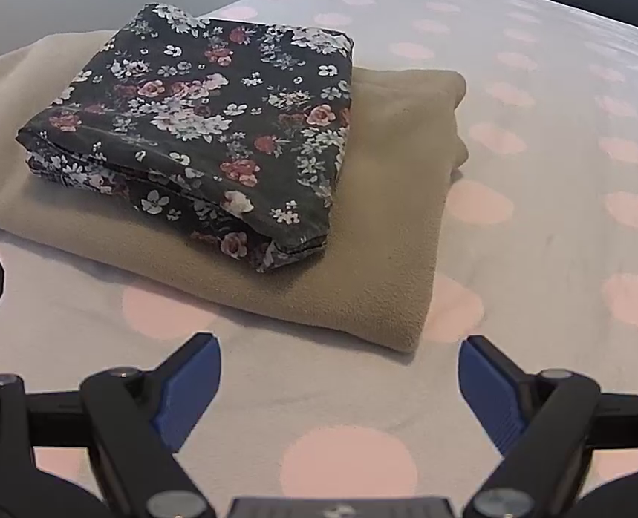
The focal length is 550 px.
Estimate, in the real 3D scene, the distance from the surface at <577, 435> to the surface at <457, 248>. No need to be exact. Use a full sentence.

Taking depth into account, the surface at <577, 435> and the surface at <457, 248> are 36cm apart.

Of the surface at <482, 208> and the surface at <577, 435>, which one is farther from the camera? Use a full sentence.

Ranking the surface at <577, 435> and the surface at <482, 208> by depth, the farther comes out as the surface at <482, 208>.

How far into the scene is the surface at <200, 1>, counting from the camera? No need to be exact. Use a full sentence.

The distance from the camera to the surface at <200, 1> is 220cm.

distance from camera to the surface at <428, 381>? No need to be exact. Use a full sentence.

The scene depth at the surface at <428, 381> is 32cm.

